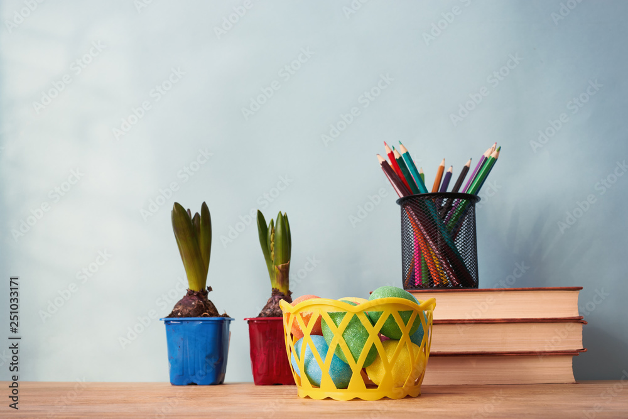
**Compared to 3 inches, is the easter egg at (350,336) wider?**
no

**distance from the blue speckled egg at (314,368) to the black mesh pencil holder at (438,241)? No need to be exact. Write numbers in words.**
nine inches

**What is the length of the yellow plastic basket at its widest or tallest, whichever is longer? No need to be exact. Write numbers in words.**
five inches

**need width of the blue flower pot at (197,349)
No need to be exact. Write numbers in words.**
three inches

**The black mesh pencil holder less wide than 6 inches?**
yes

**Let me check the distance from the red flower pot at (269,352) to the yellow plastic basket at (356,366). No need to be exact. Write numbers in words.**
seven inches

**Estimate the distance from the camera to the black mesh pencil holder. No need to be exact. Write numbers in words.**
twenty-eight inches

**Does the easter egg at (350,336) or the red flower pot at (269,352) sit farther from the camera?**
the red flower pot

